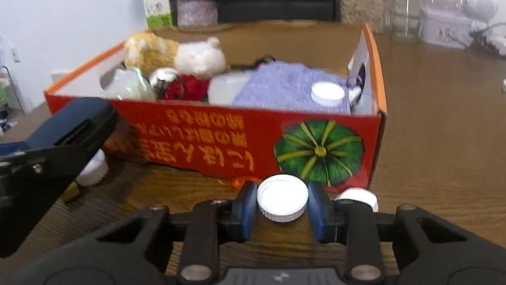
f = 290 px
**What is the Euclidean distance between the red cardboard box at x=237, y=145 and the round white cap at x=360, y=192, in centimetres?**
Just about 9.3 cm.

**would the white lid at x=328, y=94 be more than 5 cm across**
No

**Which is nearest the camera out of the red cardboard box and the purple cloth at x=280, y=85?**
Should be the red cardboard box.

